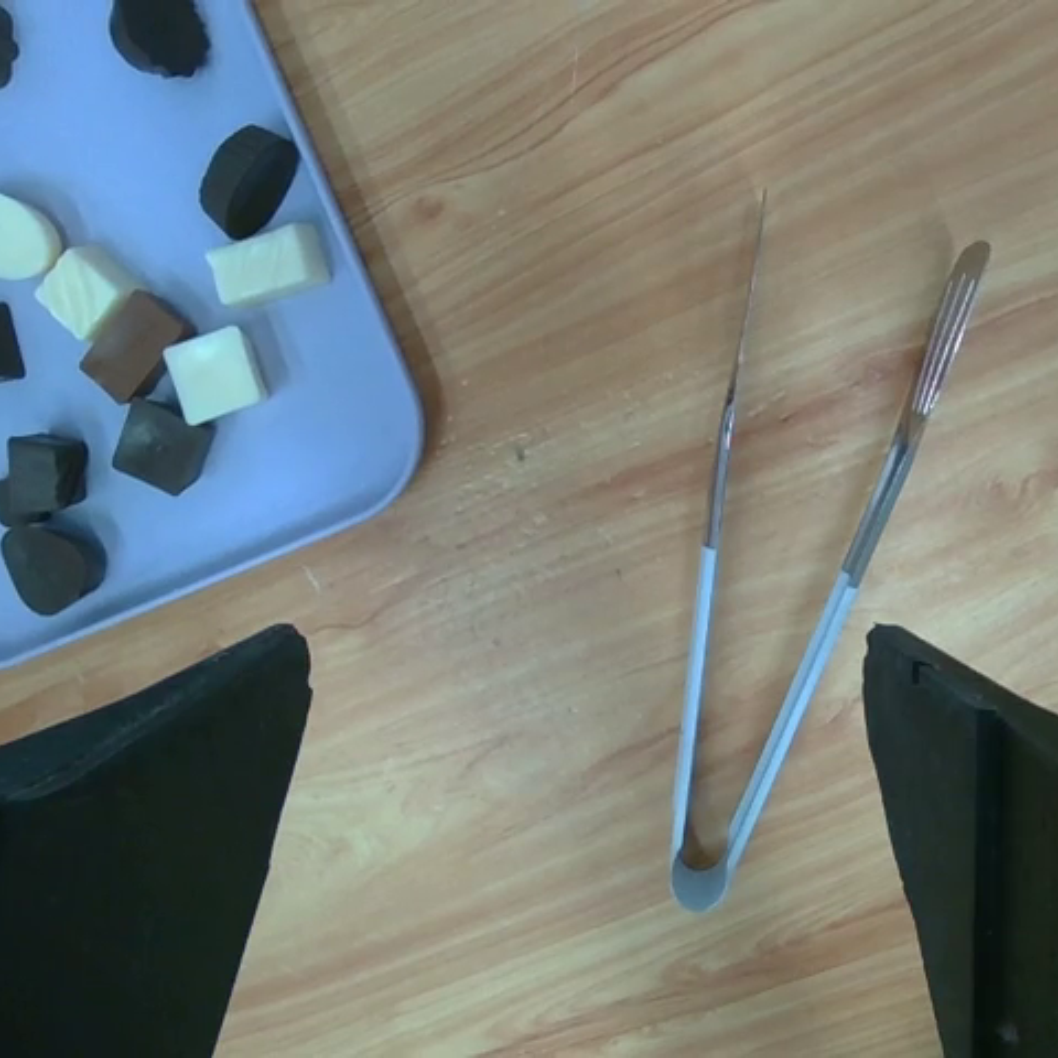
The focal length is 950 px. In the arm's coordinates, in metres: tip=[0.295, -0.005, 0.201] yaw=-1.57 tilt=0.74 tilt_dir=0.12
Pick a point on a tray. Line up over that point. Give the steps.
Tray: pixel (95, 137)
Where the gripper would land: (667, 511)
Error right in the image: about -0.198 m
Error up in the image: about 0.129 m
Image right, in the arm's axes = (cos(yaw), sin(yaw)) = (cos(-1.57), sin(-1.57)) = (0.001, -1.000)
Image up, in the arm's axes = (-sin(yaw), cos(yaw)) = (1.000, 0.001)
Move = error right * image right + error up * image up = -0.198 * (0.001, -1.000) + 0.129 * (1.000, 0.001) = (0.129, 0.198) m
Target = tip + move = (0.295, -0.005) + (0.129, 0.198) = (0.424, 0.193) m
Length of the move = sqrt(0.129^2 + 0.198^2) = 0.236 m
Lined up before the move (within 0.02 m)? 0.236 >= 0.02, so no
